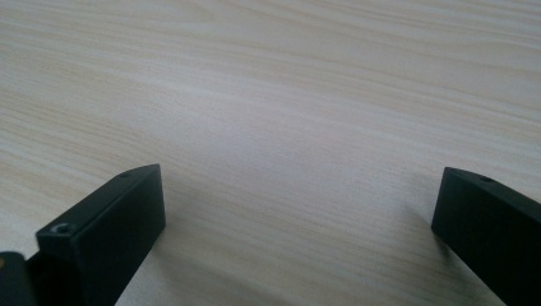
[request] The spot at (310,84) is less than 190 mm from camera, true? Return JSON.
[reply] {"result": true}
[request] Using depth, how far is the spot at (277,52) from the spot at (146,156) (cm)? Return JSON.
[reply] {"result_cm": 7.8}
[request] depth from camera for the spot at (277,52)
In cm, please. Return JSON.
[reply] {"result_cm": 13.6}
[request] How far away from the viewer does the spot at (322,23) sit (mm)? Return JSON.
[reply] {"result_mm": 145}
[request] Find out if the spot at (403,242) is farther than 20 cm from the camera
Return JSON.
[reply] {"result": false}
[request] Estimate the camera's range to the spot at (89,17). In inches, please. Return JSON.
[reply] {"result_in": 5.8}
